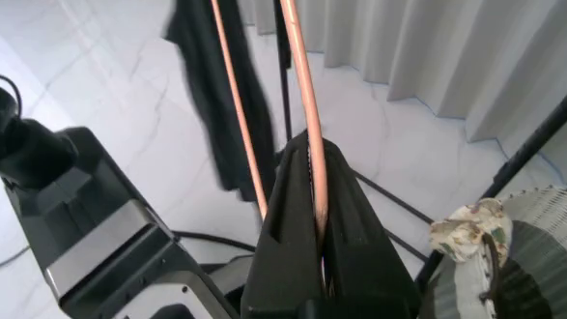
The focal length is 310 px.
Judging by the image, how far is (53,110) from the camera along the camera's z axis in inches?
67.85

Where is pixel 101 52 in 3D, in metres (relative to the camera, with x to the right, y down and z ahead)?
(-1.185, -0.697, 2.009)

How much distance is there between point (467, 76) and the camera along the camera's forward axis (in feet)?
4.21

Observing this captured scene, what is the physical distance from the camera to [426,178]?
1310mm

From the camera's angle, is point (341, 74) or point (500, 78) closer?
point (500, 78)

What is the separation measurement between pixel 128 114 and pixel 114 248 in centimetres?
143.1

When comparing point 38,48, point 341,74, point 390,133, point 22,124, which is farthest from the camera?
point 38,48

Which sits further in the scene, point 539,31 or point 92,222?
point 539,31

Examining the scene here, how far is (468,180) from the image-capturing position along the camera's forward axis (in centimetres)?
129.1

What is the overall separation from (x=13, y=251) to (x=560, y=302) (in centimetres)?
184.3

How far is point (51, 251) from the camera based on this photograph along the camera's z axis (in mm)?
416

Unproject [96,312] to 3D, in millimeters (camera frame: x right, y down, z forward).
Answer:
(-233, 191, 387)

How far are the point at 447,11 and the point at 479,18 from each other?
13.7 centimetres

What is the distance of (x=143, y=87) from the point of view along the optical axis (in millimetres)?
1769

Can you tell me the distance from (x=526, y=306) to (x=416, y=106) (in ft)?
3.07

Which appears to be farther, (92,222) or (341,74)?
(341,74)

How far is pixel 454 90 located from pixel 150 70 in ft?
5.40

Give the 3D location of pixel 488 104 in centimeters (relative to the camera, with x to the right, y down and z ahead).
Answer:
(82.8, -22.1, 124.7)

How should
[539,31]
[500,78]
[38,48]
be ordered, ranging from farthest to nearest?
1. [38,48]
2. [500,78]
3. [539,31]

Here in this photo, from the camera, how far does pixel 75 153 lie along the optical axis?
486 millimetres

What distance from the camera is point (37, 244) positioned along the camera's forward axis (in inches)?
16.89

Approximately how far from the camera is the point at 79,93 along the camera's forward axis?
1.79 meters

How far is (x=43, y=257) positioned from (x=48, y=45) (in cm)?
233.5
